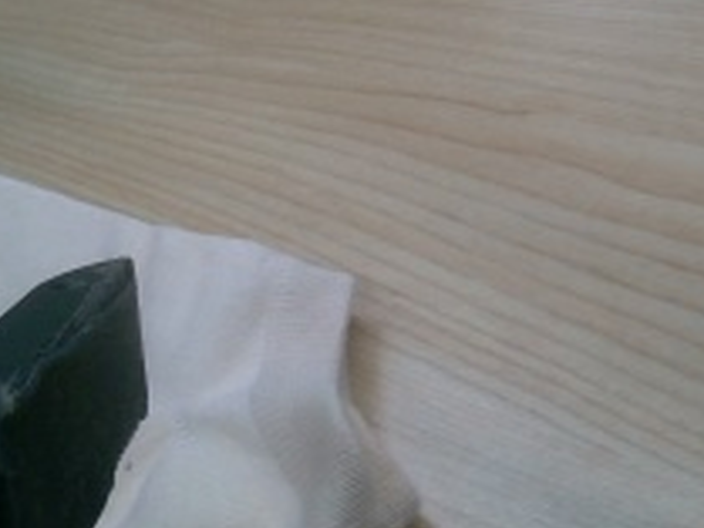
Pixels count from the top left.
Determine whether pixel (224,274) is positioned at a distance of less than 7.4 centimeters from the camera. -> No
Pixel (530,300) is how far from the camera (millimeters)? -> 166
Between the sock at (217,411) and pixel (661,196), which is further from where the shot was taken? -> pixel (661,196)
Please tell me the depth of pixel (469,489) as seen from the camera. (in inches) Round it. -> 6
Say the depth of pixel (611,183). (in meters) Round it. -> 0.18
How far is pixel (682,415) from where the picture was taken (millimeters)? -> 139
